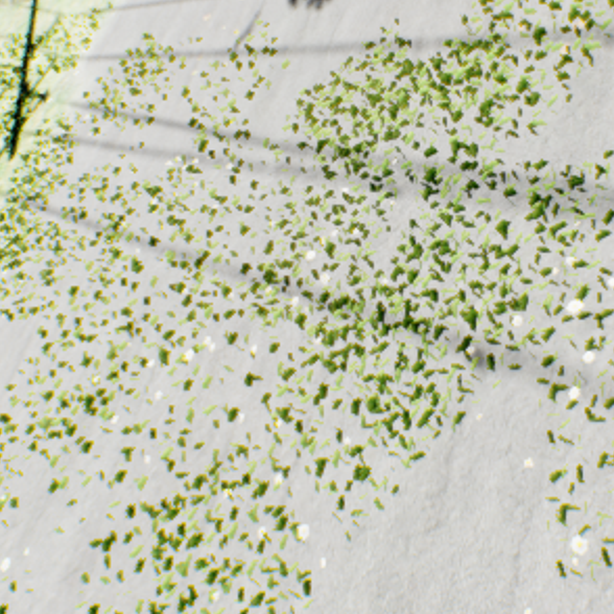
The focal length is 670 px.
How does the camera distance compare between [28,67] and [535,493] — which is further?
[28,67]

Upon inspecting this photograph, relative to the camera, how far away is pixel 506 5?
17.9 feet

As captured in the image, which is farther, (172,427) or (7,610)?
(7,610)

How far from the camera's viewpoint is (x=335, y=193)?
613 cm

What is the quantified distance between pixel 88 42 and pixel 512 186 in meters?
9.96

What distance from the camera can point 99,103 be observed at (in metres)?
10.5

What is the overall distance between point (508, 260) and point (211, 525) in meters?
2.99

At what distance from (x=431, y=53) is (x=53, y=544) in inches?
220

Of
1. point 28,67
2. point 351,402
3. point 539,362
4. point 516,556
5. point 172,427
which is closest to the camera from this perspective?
point 516,556

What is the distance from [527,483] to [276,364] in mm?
2407

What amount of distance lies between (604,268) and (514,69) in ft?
7.01

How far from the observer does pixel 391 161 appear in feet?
19.0

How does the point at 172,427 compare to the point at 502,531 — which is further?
the point at 172,427

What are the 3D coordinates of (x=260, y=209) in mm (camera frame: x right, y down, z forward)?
(-431, -1008, 6776)

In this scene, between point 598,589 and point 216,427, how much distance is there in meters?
3.27

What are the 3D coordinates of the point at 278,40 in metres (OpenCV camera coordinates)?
(-0.33, -3.29, 7.94)

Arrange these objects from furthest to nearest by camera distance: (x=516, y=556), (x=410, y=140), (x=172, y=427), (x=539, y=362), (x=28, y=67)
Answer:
1. (x=28, y=67)
2. (x=172, y=427)
3. (x=410, y=140)
4. (x=539, y=362)
5. (x=516, y=556)

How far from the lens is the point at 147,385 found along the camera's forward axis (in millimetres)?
6805

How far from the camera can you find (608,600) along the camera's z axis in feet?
11.5

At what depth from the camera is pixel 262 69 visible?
7.90 m

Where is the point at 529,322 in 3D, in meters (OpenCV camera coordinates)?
(1.47, 0.09, 4.29)

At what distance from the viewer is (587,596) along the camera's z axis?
11.7 feet

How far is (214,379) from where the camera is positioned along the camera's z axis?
6209mm
